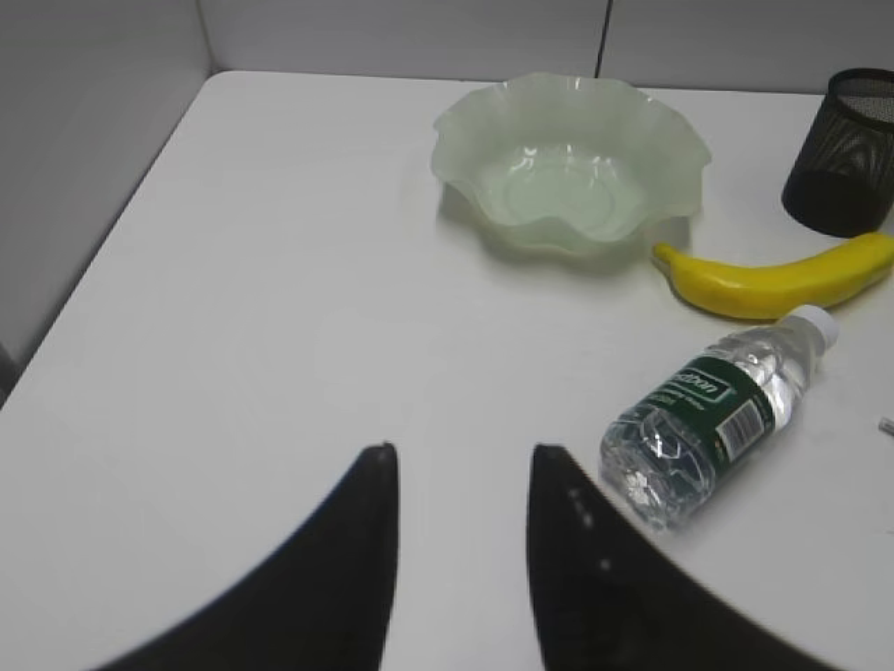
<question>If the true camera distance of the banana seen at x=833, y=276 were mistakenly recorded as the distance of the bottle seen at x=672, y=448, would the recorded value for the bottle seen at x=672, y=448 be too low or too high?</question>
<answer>too high</answer>
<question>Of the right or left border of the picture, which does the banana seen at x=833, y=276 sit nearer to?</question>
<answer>right</answer>
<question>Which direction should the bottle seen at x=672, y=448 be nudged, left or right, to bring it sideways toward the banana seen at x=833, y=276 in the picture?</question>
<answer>right</answer>
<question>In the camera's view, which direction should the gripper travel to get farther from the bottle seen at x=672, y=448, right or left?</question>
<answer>left</answer>
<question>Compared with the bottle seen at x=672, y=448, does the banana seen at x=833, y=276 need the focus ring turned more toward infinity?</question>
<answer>yes</answer>
